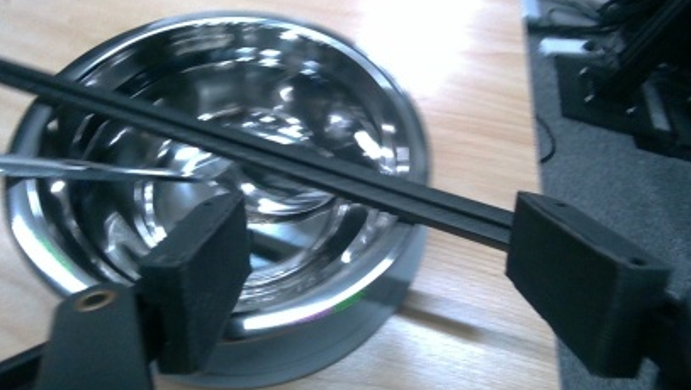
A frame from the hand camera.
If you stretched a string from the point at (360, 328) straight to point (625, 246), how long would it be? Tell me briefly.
I'd say 0.099 m.
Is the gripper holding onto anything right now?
Nothing appears to be held between its fingers.
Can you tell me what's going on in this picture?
A gripper with black fingers is above a shiny metal bowl on a light wooden surface, with a black bar crossing the view and a dark grey floor off to the right.
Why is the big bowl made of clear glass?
The bowl isn't clear glass; it looks like shiny, silver-coloured metal.
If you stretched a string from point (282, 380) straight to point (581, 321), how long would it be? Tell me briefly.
Looks like 0.100 m.
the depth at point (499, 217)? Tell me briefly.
Estimated at 0.103 m.
